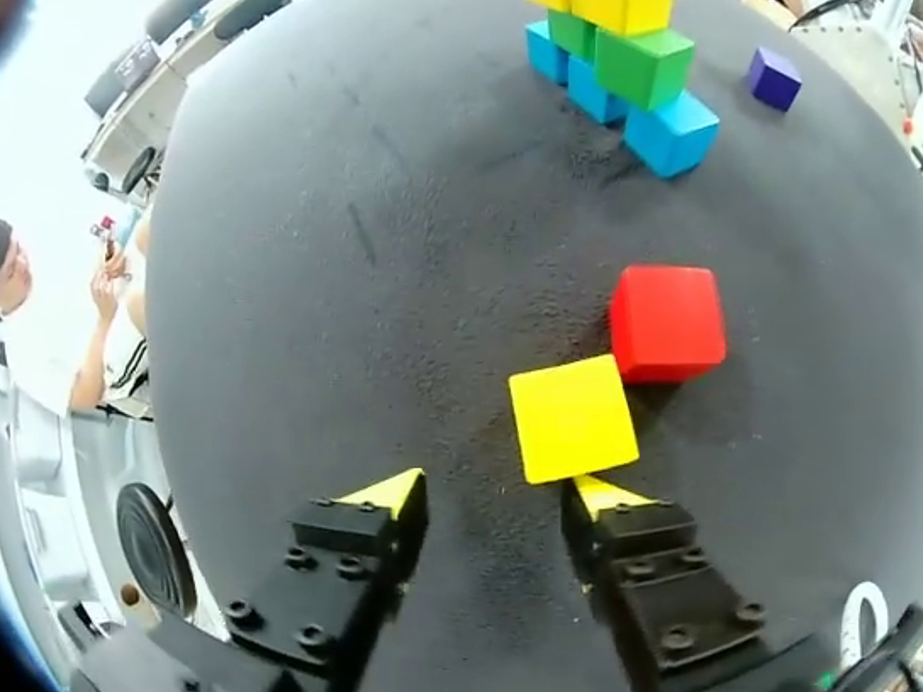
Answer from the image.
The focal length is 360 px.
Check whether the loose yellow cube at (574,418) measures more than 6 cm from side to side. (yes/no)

No.

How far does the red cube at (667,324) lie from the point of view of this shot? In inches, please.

~3.8 in.

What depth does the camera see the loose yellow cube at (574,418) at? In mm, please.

~95 mm.

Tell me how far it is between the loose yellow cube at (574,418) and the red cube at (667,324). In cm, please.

~3.9 cm.

